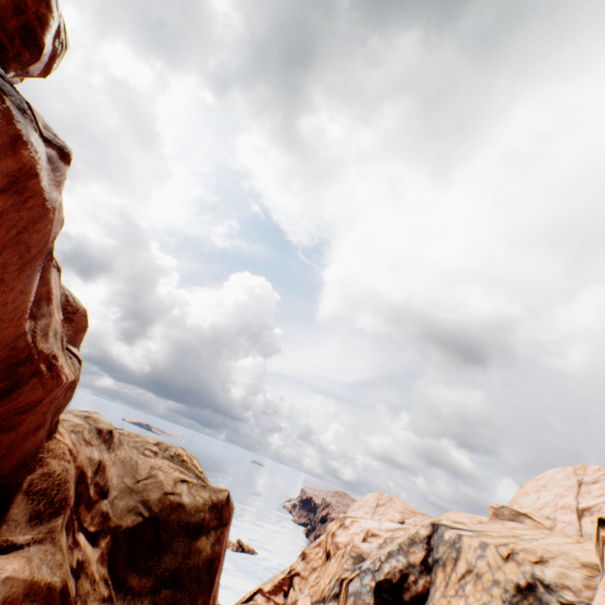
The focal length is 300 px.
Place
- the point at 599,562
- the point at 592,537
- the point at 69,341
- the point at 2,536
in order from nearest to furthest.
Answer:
the point at 2,536 < the point at 69,341 < the point at 599,562 < the point at 592,537

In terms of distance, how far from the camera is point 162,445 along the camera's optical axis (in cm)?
1473

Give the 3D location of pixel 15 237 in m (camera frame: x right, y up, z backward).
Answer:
(-3.80, 0.86, -4.00)

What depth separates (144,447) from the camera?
542 inches

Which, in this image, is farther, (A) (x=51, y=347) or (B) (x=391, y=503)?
(B) (x=391, y=503)

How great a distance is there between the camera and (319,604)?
2395 cm

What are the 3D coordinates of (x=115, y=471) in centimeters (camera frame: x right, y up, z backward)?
(-612, -553, -992)

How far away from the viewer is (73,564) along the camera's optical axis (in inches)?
238

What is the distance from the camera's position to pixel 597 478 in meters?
35.8

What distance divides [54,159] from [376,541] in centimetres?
3418

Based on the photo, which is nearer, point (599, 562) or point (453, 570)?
point (599, 562)

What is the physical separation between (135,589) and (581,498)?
157 feet

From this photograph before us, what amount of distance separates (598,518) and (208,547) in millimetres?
20070

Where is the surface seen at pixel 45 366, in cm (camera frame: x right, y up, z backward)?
(-498, -124, -587)

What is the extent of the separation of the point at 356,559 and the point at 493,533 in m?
11.6

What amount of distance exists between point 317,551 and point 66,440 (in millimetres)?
75593

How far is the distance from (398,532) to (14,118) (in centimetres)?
3524

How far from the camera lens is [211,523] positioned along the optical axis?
9.83 metres

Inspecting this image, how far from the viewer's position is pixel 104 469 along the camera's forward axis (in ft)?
30.0

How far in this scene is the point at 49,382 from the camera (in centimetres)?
580

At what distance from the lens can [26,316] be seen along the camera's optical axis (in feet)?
16.8

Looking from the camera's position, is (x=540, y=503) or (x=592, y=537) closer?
(x=592, y=537)

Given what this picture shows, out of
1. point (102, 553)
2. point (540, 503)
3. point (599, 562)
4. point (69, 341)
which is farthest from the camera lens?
point (540, 503)
